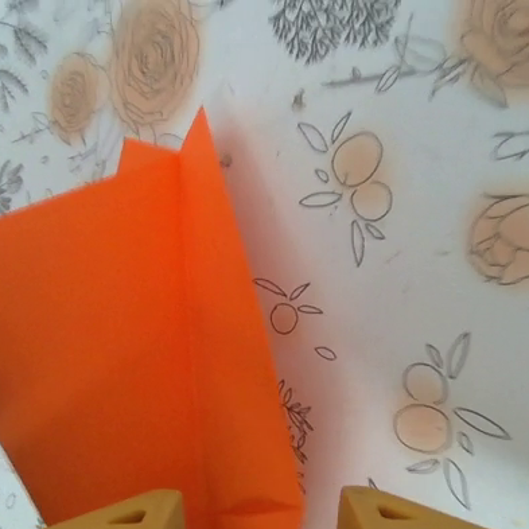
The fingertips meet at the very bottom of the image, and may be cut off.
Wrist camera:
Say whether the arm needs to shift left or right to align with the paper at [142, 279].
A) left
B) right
A) left
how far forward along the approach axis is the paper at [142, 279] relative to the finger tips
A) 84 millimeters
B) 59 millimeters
B) 59 millimeters
